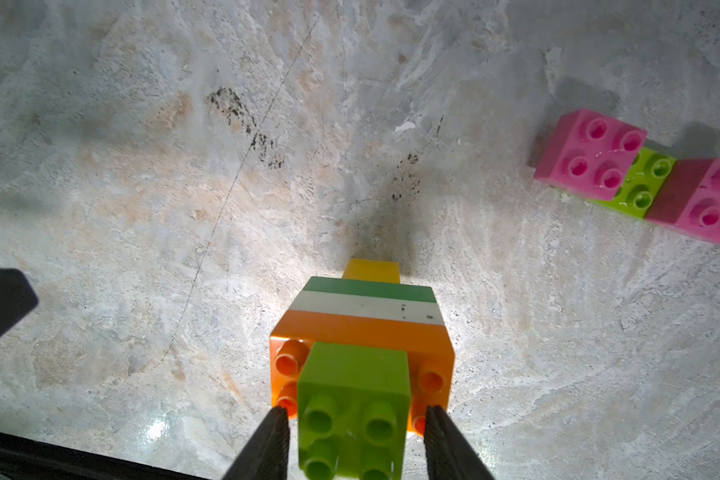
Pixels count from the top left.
<question>How wide is the small lime brick at (x=351, y=400) where the fingers would close on it? Roughly is fine.</question>
<answer>roughly 3 cm</answer>
<question>Tell me which of the small lime brick at (x=351, y=400) and the oblong lime brick at (x=645, y=180) sits nearer to the lens.</question>
<answer>the small lime brick</answer>
